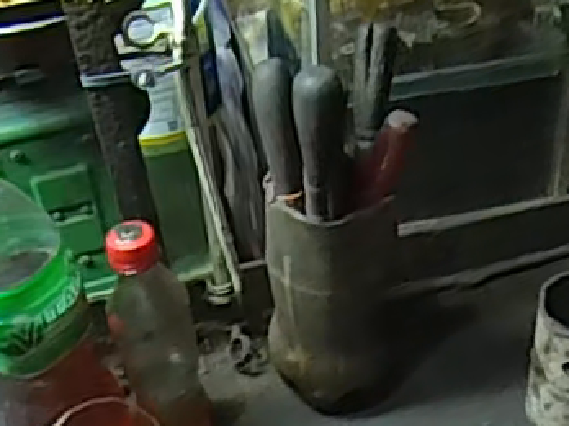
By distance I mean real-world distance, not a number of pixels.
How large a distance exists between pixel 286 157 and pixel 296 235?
0.165ft

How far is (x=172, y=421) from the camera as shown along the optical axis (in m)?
0.637

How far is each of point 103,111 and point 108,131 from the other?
0.017 metres

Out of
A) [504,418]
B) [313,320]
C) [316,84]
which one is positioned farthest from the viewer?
[504,418]

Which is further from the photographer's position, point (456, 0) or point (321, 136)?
point (456, 0)

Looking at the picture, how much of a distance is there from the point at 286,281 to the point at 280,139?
0.323ft

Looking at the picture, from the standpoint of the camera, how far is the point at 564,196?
0.810m

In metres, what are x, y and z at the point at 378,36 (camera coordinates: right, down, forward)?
(0.060, -0.114, 0.590)

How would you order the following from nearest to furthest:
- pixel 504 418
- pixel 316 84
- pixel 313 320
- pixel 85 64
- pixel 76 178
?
pixel 316 84 < pixel 85 64 < pixel 313 320 < pixel 504 418 < pixel 76 178

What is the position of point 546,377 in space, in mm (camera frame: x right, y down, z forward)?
(176, 111, 616)

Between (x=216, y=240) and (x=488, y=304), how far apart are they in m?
0.243

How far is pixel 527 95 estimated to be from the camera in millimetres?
903

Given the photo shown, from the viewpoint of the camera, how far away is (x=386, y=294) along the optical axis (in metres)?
0.672

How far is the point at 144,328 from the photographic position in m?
0.575

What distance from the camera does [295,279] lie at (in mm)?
604

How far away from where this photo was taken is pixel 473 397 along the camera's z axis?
2.295 ft

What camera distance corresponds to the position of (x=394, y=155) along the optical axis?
57.1cm

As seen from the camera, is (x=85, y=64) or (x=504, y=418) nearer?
(x=85, y=64)

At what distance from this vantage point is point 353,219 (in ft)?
1.908

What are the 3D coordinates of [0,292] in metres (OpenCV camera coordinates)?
(-0.159, 0.045, 0.514)

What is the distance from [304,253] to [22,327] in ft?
0.588

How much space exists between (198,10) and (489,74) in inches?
15.27
